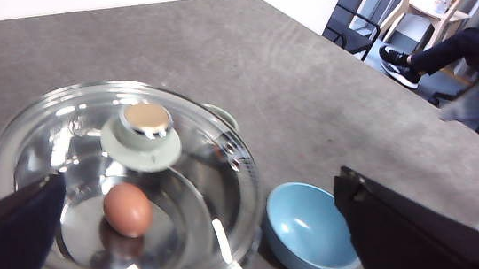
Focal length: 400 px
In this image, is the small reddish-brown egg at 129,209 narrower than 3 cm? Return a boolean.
false
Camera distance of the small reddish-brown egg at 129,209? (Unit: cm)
39.1
